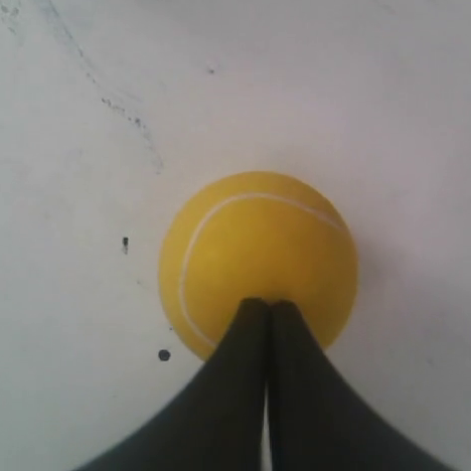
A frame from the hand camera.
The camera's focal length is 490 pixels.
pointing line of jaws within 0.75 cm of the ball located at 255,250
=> no
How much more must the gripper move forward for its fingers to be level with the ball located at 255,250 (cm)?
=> 1.4 cm
